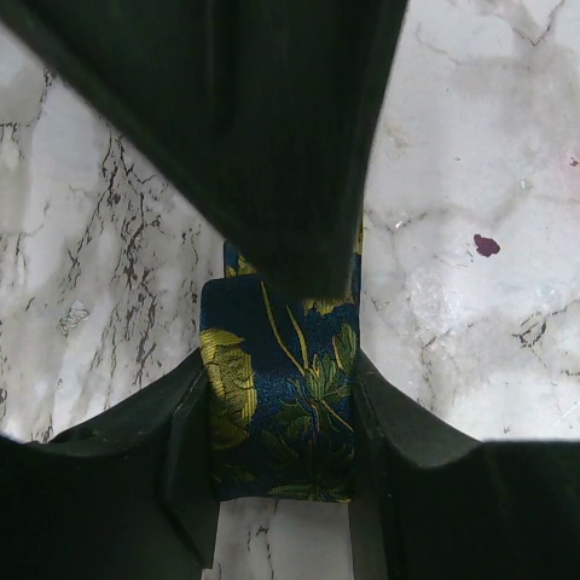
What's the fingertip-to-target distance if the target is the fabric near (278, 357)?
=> I'd put it at 4.3 cm.
